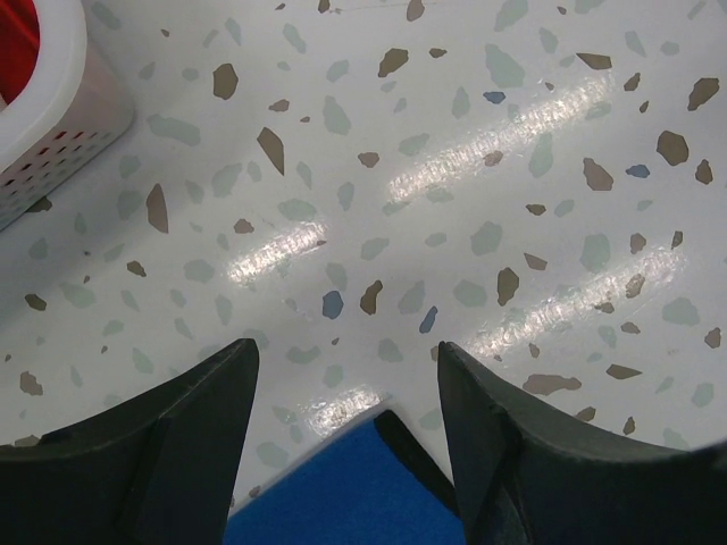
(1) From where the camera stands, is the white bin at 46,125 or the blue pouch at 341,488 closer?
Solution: the white bin
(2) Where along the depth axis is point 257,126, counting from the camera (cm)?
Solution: approximately 24.1 cm
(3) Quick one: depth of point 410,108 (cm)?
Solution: approximately 23.5 cm
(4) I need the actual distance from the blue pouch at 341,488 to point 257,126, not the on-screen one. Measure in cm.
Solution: approximately 20.6 cm
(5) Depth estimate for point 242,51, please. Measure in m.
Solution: approximately 0.238 m
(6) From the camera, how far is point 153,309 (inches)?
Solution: approximately 10.0 in
